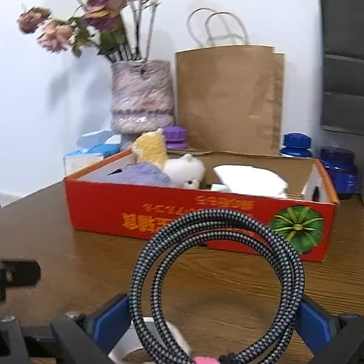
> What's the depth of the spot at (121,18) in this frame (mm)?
Roughly 507 mm from the viewpoint.
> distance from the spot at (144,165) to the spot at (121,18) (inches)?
Around 11.3 in.
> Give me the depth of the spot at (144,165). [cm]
Looks like 47.3 cm.
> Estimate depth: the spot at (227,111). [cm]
It's 55.0 cm away.
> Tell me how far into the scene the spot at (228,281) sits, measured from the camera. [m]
It's 0.279 m away.
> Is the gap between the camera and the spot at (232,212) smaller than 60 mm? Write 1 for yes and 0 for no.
0
